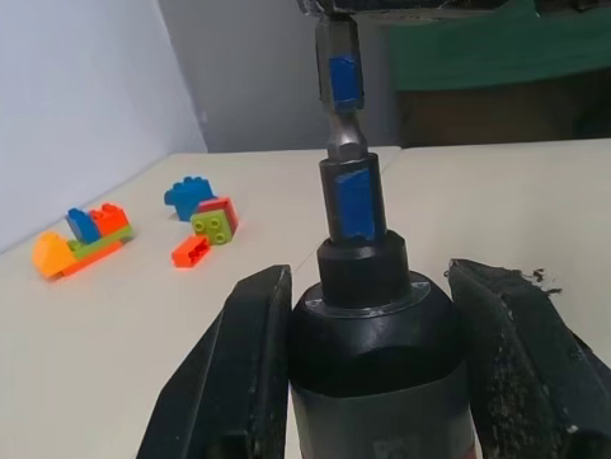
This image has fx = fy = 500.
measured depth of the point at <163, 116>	0.806 metres.
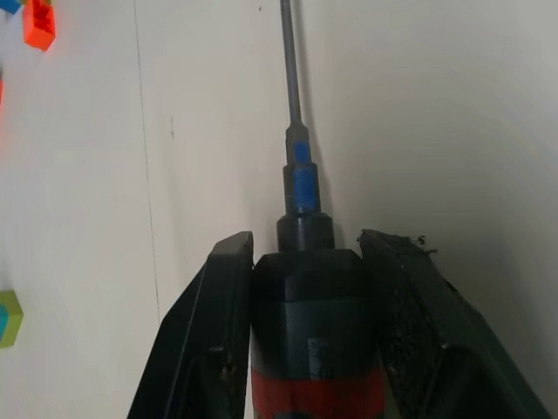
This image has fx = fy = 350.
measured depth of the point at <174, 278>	0.158 metres.
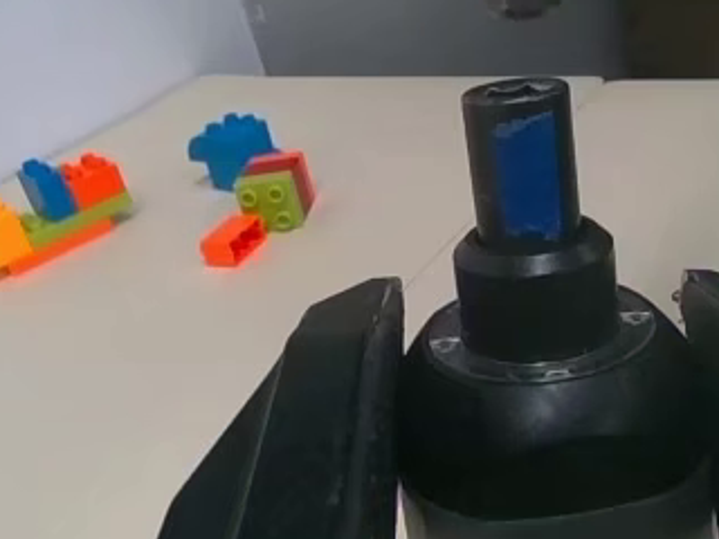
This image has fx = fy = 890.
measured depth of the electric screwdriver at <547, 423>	0.080 metres.
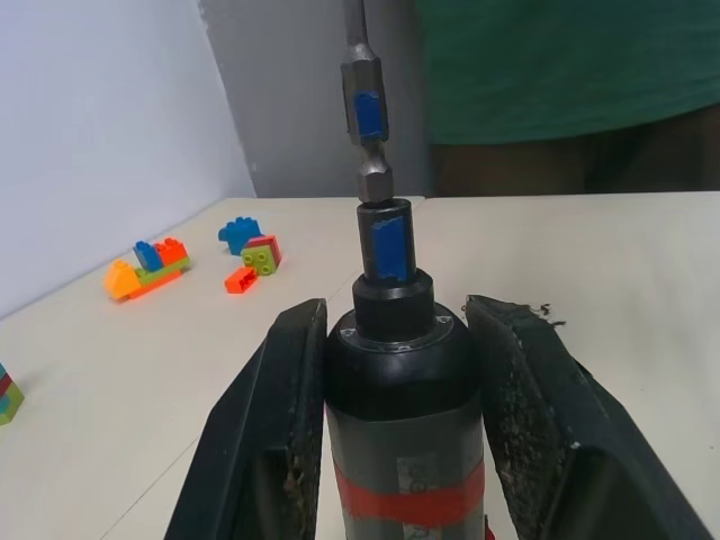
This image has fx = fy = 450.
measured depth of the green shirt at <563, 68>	0.496 metres.
